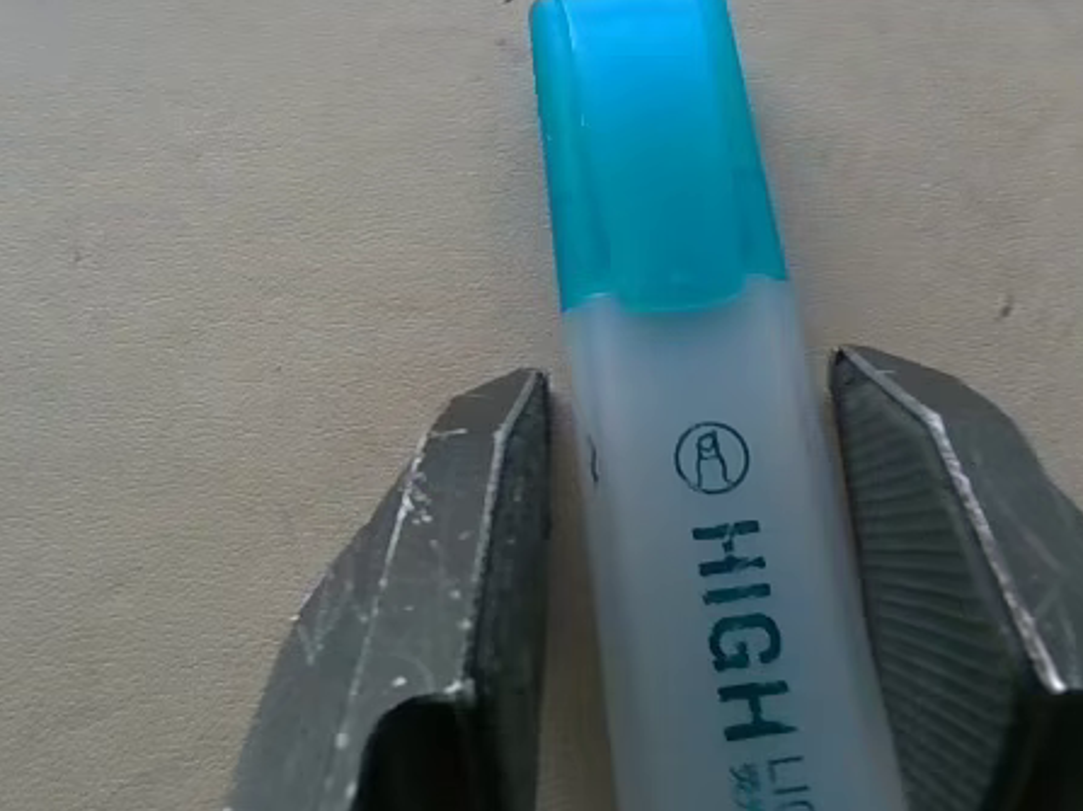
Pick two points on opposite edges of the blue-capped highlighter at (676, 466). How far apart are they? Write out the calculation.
Actual size ~ 2.3 cm
Edges: (584, 479), (824, 446)
Apparent size = sqrt((824 - 584)**2 + (479 - 446)**2) = 242 px
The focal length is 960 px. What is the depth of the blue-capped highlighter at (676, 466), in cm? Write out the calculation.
Depth = focal length * actual size / apparent size = 960 * 2.3 / 242 = 9.1 cm
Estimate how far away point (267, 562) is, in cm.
9.7
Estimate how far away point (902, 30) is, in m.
0.13
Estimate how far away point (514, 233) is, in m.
0.12
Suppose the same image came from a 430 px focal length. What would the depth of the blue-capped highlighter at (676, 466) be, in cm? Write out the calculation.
Depth = focal length * actual size / apparent size = 430 * 2.3 / 242 = 4.1 cm
